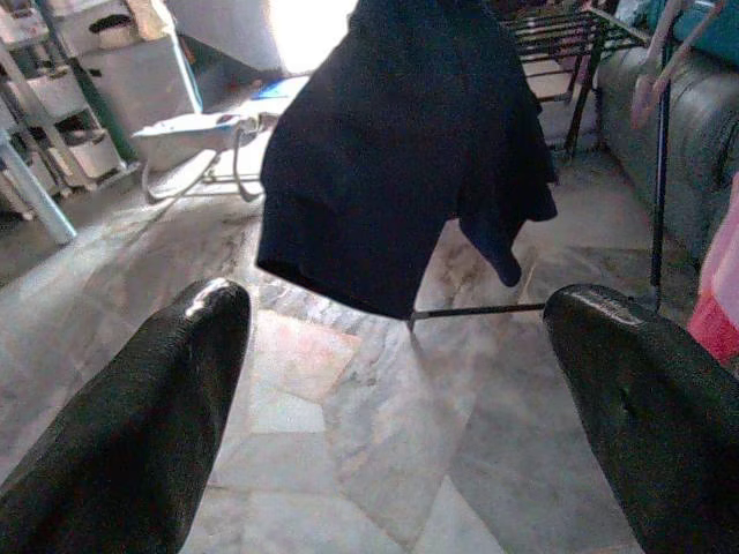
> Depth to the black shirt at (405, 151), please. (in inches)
Roughly 16.1 inches from the viewpoint.
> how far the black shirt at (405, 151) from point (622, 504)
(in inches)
Looks like 14.4 inches.
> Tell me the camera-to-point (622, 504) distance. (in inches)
Roughly 3.0 inches from the viewpoint.
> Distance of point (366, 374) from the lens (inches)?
Maybe 40.5 inches.
